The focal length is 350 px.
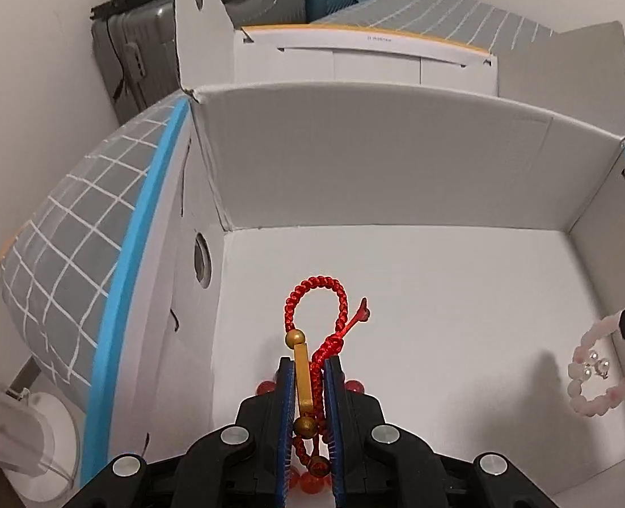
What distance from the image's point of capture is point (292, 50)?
37.0cm

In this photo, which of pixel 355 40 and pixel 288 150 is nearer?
pixel 288 150

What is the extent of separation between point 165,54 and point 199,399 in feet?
1.835

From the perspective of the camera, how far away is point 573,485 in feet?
0.486

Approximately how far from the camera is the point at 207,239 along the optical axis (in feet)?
0.727

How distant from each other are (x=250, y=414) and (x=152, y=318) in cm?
5.8

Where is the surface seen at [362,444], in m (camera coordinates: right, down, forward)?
(0.012, 0.044, 0.071)

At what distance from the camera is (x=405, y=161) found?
0.743 ft

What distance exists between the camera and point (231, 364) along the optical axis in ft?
0.680

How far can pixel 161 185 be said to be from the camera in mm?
136

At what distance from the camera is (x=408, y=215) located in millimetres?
269

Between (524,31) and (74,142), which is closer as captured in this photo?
(74,142)

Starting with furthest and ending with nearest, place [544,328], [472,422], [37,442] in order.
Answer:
[37,442] > [544,328] > [472,422]

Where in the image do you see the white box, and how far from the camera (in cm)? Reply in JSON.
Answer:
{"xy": [396, 181], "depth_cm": 24.1}

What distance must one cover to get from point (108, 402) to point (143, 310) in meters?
0.037

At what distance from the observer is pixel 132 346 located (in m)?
0.101

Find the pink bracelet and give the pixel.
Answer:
[594, 369]

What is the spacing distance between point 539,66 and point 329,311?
37.2 cm

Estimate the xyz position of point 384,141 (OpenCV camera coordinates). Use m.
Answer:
(0.046, -0.073, 0.214)
